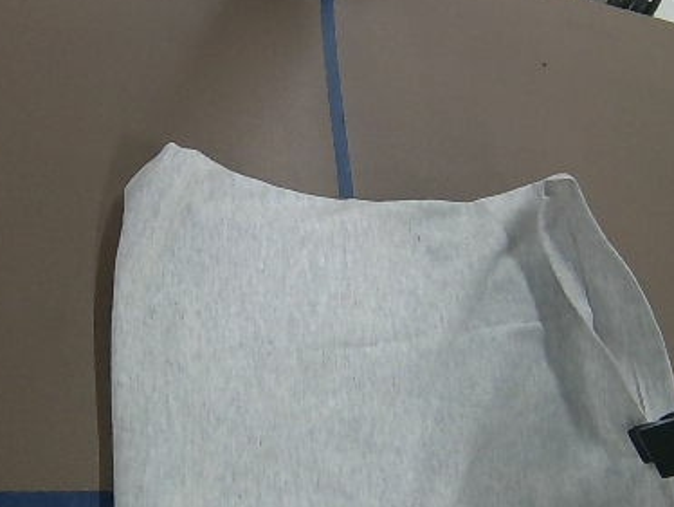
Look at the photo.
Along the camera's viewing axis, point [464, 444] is 48.4 cm out.
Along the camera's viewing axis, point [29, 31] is 47.1 cm out.
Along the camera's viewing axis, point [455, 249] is 54.2 cm out.
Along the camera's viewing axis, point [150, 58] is 50.0 cm out.
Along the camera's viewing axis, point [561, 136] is 63.5 cm out.
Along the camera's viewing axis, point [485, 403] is 50.2 cm out.
